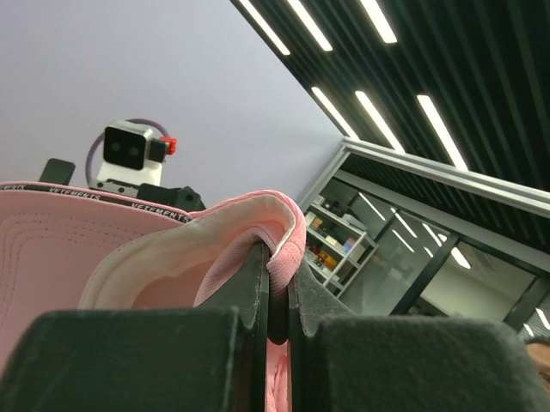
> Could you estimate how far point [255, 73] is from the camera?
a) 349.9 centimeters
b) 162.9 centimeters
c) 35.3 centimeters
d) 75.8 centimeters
d)
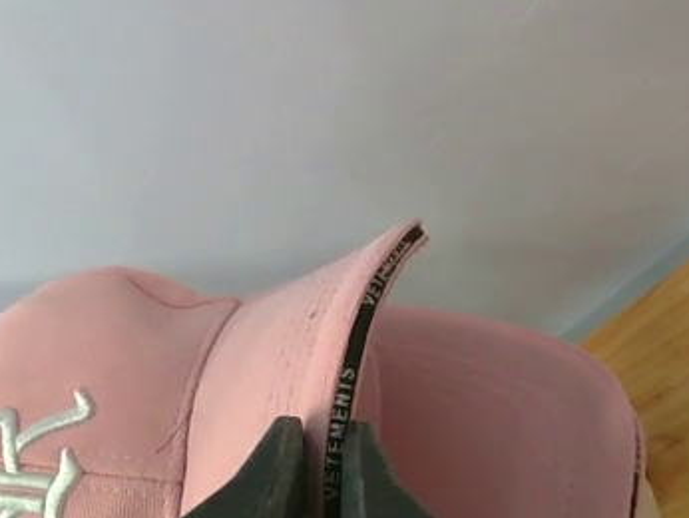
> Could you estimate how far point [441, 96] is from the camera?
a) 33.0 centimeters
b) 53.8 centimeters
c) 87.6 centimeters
b)
